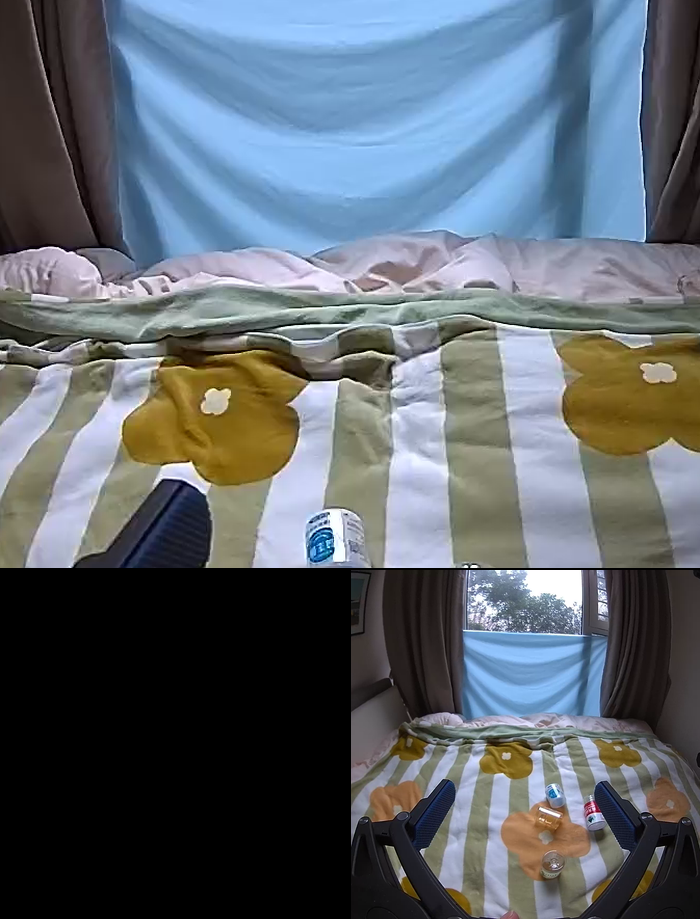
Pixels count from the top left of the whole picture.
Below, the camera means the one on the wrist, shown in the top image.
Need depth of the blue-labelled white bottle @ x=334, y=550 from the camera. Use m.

0.527 meters, roughly.

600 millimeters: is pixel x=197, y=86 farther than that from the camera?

yes

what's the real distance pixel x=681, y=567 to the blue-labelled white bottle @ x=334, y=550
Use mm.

It's about 323 millimeters.

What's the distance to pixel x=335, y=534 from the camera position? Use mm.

Approximately 544 millimeters.

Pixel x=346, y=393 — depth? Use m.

It's about 0.758 meters away.

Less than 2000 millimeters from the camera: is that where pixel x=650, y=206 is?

yes

